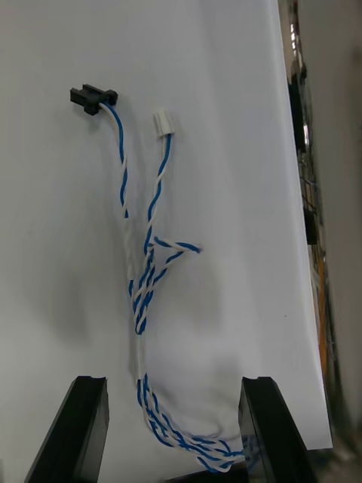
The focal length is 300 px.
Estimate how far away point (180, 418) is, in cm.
13.6
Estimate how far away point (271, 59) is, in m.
0.097
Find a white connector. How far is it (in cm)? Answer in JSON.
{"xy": [162, 123], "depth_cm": 10.0}
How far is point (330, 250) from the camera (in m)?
0.117
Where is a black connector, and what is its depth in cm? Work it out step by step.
Location: (93, 97)
Edges: (70, 95), (114, 105)
Size in the image = √((114 − 70)² + (105 − 95)²) = 45 px
Actual size ≈ 1.4 cm
Distance = focal length × actual size / size in the image = 300 × 1.4 / 45 = 9.3 cm
